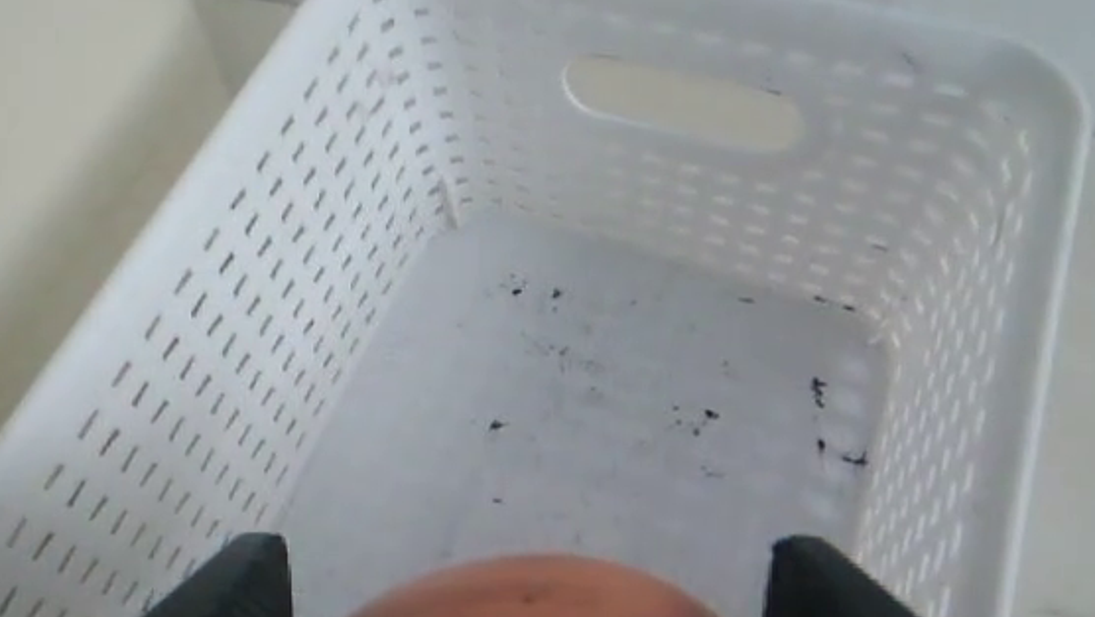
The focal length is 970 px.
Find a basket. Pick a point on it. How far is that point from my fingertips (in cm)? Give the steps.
Where the fingertips would meet: pixel (536, 609), depth ≈ 12.0 cm
Basket: pixel (485, 286), depth ≈ 26.4 cm
Ahead = object depth - fingertip depth = 26.4 - 12.0 = 14.4 cm
Right of the fingertips ≈ -1.2 cm
Down from the fingertips ≈ -4.7 cm
Total distance = √(ahead² + right² + down²) = √(14.4² + (-1.2)² + (-4.7)²) = 15.2 cm
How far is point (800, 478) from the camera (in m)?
0.23
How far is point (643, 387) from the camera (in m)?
0.24
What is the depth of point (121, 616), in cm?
18.7
